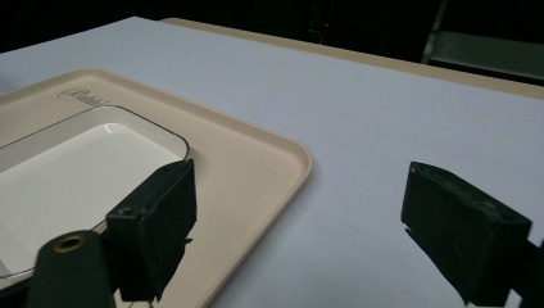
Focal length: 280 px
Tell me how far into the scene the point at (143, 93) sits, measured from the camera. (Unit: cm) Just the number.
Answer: 35.0
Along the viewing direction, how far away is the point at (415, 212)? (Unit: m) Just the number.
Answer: 0.086
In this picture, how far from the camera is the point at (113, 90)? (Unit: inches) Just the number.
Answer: 14.3
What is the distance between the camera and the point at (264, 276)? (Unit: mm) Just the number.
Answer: 173
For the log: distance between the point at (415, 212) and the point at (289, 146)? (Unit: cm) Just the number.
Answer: 17.3
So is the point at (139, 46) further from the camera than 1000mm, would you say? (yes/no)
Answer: no
